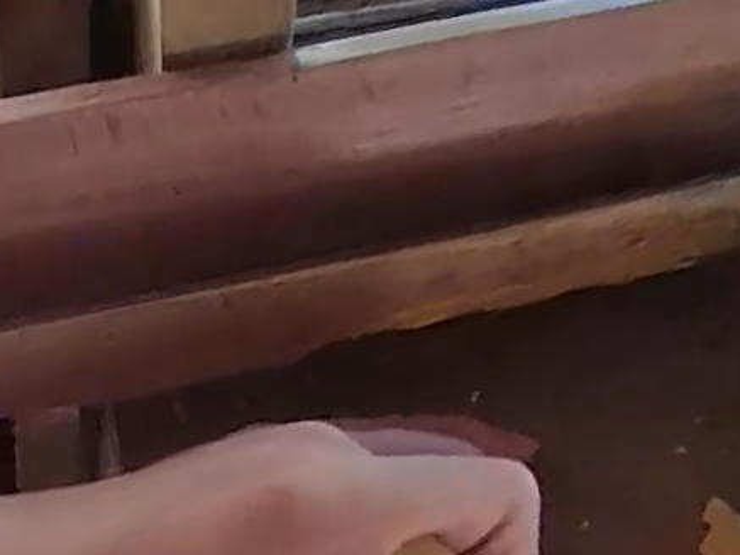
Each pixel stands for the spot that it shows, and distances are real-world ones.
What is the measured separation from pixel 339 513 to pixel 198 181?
0.401 feet

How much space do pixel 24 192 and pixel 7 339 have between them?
0.044m

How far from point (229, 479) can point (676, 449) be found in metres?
0.123

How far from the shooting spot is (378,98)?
265 millimetres

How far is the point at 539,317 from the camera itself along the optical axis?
0.268 meters

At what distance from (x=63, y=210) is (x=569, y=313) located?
0.144 meters

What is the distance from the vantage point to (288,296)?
0.802ft

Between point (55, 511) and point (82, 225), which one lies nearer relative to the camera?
point (55, 511)

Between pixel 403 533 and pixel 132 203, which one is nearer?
pixel 403 533

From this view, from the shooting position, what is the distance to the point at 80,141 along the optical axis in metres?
0.254

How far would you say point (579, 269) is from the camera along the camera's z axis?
0.256 metres

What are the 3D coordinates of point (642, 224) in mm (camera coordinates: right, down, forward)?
(71, -14, 251)

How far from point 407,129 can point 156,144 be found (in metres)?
0.069

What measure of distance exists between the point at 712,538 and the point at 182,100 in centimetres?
17.6

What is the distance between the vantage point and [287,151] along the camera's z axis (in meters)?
0.269

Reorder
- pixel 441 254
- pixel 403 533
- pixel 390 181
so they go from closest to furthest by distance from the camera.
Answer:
pixel 403 533, pixel 441 254, pixel 390 181

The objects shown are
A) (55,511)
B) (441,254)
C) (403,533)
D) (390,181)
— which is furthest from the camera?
(390,181)

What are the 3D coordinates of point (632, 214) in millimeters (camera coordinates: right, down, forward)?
(69, -17, 251)

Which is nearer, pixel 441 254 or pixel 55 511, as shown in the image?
pixel 55 511

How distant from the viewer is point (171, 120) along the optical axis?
257mm

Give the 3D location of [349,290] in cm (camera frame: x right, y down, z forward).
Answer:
(-0.5, 0.3, 24.6)

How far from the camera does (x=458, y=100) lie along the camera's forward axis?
10.58 inches

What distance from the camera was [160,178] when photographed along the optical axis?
0.266 metres
